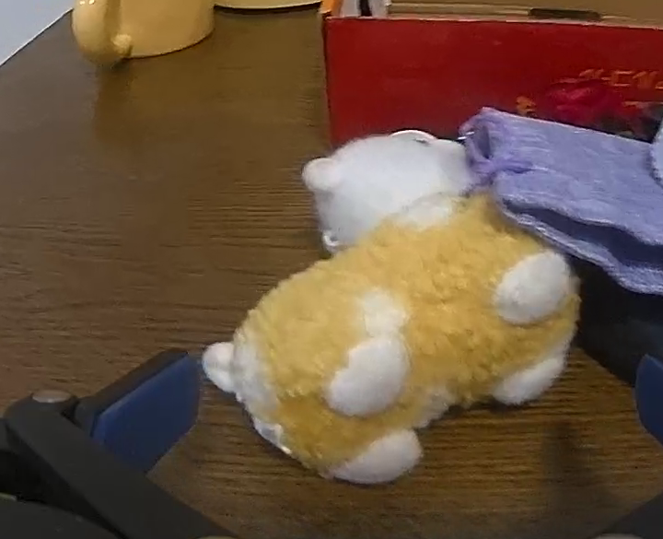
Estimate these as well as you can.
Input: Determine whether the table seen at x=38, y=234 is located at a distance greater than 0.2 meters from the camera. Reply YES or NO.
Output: YES
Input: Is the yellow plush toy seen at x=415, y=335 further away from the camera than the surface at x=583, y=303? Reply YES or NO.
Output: NO
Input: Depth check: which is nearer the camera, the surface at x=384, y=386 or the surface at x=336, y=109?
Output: the surface at x=384, y=386
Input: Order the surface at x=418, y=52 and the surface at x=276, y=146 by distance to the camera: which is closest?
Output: the surface at x=418, y=52
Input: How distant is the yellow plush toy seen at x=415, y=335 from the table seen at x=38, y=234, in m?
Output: 0.204 meters
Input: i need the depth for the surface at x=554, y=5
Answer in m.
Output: 0.489 meters
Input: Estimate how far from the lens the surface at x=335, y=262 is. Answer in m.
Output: 0.189 meters
